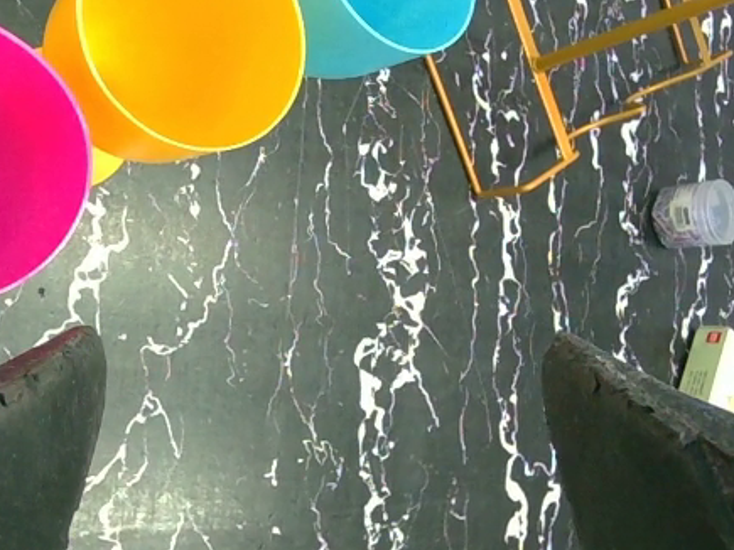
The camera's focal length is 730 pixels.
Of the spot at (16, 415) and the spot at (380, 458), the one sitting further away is the spot at (380, 458).
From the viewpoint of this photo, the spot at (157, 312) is 39.8 cm away.
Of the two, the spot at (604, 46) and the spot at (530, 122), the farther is the spot at (530, 122).
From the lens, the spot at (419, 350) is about 51.3 cm away.
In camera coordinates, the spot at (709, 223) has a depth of 66.7 cm.
